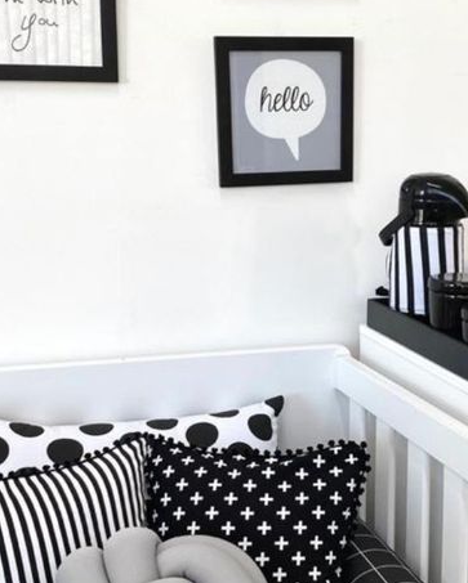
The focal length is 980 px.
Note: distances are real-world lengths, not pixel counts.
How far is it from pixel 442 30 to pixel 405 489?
31.9 inches

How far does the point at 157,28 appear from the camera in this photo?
1600 millimetres

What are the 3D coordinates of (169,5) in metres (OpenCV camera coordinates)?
(-0.10, -0.46, 1.60)

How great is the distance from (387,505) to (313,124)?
660mm

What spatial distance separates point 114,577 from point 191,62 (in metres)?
0.85

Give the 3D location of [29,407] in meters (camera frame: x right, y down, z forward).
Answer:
(-0.33, 0.19, 1.59)

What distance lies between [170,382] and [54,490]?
1.16 feet

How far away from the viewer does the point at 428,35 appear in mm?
1726

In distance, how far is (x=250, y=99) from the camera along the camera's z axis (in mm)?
1648

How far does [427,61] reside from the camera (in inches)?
68.3

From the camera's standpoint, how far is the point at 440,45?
1735 millimetres

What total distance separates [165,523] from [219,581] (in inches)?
10.4

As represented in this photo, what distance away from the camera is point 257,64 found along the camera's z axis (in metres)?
1.64

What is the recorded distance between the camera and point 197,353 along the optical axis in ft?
5.48

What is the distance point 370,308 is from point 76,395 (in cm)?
53

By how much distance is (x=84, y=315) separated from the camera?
65.0 inches

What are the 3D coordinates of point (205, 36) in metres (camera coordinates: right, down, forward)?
(-0.05, -0.42, 1.62)

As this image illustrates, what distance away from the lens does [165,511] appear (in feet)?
4.59
